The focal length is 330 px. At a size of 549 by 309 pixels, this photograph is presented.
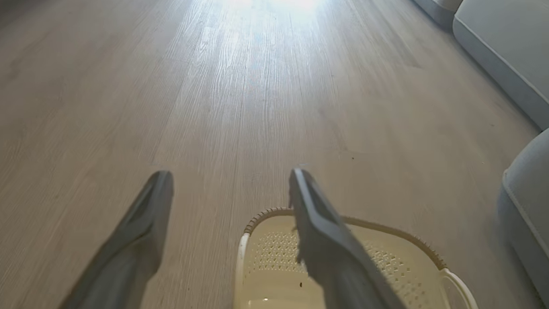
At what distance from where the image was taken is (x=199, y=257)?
582 mm

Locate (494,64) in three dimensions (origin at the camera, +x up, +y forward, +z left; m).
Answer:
(0.365, 1.385, -0.887)

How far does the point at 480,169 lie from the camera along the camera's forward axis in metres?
0.97

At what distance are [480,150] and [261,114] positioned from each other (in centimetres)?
66.7

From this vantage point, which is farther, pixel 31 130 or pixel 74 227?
pixel 31 130

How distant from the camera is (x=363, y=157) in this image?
887 millimetres

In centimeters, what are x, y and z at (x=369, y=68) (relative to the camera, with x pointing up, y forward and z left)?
(33.1, 129.0, -36.2)

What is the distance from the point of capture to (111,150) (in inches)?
27.99

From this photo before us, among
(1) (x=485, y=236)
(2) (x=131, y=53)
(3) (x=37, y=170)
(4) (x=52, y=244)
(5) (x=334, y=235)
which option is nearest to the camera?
(5) (x=334, y=235)

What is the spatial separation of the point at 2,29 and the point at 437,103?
1.50 m

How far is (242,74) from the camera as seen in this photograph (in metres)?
1.06

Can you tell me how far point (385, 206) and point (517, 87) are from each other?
894 mm

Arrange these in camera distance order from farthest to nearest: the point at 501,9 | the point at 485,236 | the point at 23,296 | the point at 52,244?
the point at 501,9 > the point at 485,236 > the point at 52,244 > the point at 23,296

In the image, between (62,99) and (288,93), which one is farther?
(288,93)

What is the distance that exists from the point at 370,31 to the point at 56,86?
53.47 inches

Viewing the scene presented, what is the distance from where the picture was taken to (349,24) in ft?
5.27

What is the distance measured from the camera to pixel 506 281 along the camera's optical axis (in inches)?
27.61

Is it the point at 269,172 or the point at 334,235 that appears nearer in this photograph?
the point at 334,235

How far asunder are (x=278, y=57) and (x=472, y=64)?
938mm

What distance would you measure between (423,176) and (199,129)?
1.925 feet

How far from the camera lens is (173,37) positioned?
45.32 inches

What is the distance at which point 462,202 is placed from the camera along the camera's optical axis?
0.85 meters

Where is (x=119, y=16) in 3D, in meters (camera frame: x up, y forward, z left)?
(0.534, 1.186, 0.597)
